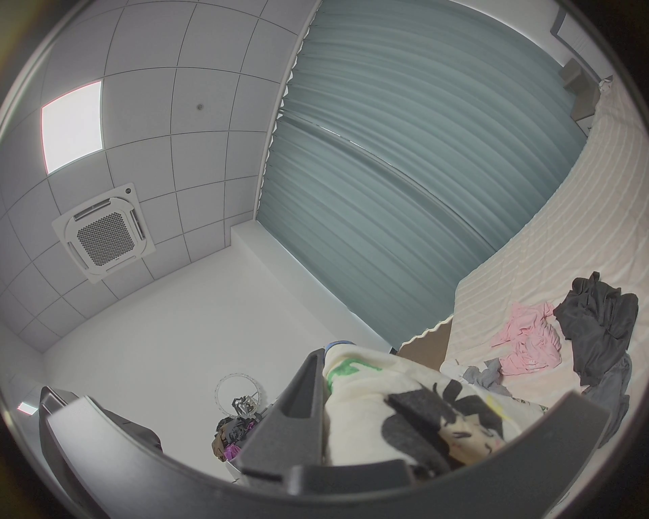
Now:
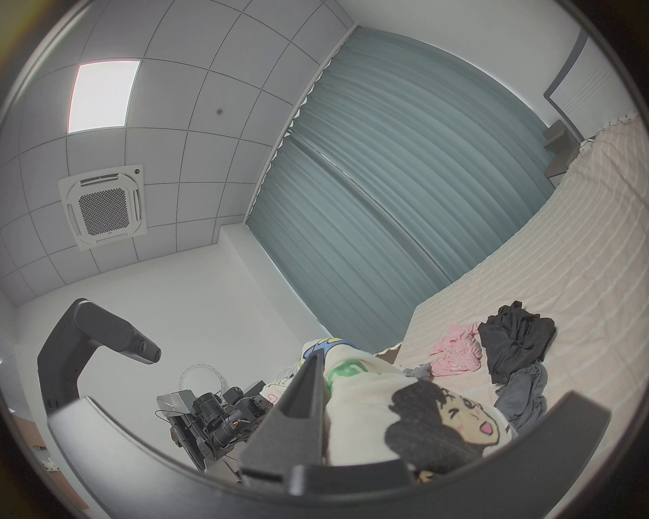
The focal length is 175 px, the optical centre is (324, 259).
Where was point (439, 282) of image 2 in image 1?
[482, 252]
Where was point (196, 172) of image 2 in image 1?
[191, 177]
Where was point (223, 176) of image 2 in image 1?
[221, 174]
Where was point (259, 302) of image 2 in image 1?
[284, 299]
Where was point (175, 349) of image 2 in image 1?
[205, 362]
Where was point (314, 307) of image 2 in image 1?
[342, 296]
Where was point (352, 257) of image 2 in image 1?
[377, 236]
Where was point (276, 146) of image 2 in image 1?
[270, 130]
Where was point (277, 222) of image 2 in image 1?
[288, 212]
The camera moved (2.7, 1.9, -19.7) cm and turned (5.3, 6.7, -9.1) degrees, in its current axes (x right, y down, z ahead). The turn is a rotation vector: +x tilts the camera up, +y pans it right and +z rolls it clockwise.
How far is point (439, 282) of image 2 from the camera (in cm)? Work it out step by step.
Match in image 1: (482, 252)
Lens distortion: too large to triangulate
Depth ≈ 144.3 cm
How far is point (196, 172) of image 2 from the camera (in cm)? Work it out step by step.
Match in image 1: (191, 177)
Lens distortion: too large to triangulate
Depth ≈ 158.6 cm
